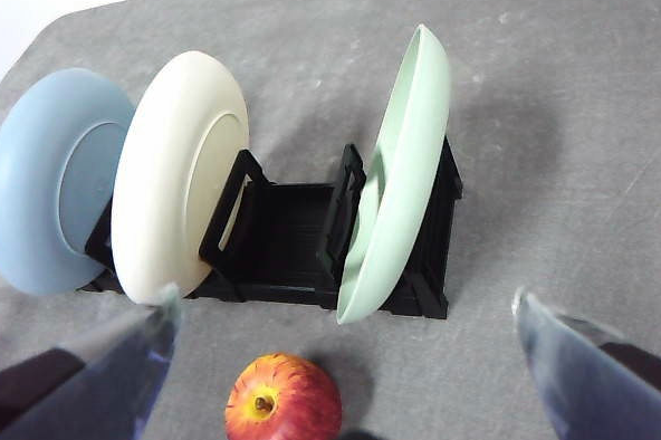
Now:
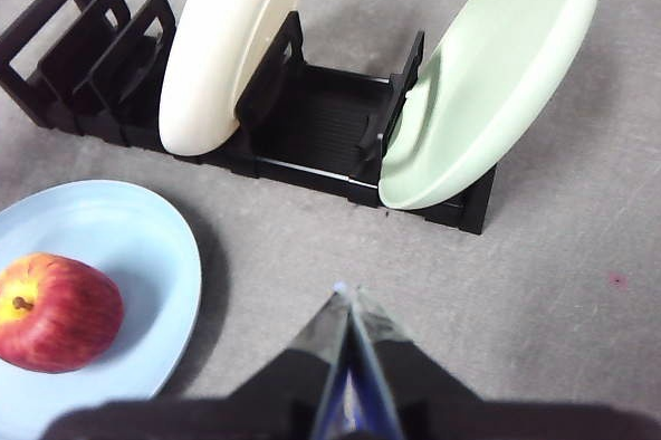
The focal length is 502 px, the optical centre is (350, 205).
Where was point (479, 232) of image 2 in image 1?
[444, 317]
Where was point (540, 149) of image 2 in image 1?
[492, 218]
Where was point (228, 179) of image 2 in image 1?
[219, 307]
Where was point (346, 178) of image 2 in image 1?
[312, 289]
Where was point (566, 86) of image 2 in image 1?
[509, 148]
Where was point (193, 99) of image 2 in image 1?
[141, 270]
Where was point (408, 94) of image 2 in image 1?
[362, 193]
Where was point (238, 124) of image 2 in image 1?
[206, 264]
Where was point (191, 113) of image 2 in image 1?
[145, 279]
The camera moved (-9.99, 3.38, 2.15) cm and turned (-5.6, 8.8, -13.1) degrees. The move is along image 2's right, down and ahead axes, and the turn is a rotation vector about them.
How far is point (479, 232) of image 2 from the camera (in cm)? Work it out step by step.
In image 1: (444, 317)
Lens distortion: small
Corrected for the turn = (444, 317) rotated by (5.6, -8.8, 13.1) degrees = (344, 275)
Parallax in x = 344 − 479 = -135 px
Pixels from centre = 344 − 350 = -6 px
Depth = (focal length × move right − pixels from centre × move ahead) ÷ parallax = (502 × (-9.99) − (-6) × 2.15) ÷ (-135) = (-5014.98 − (-12.9)) ÷ (-135) = -5002.08 ÷ (-135) = 37.1 cm
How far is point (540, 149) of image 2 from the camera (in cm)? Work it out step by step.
In image 1: (492, 218)
Lens distortion: small
Corrected for the turn = (492, 218) rotated by (5.6, -8.8, 13.1) degrees = (411, 192)
Parallax in x = 411 − 540 = -129 px
Pixels from centre = 411 − 350 = 61 px
Depth = (focal length × move right − pixels from centre × move ahead) ÷ parallax = (502 × (-9.99) − 61 × 2.15) ÷ (-129) = (-5014.98 − 131.15) ÷ (-129) = -5146.13 ÷ (-129) = 39.9 cm
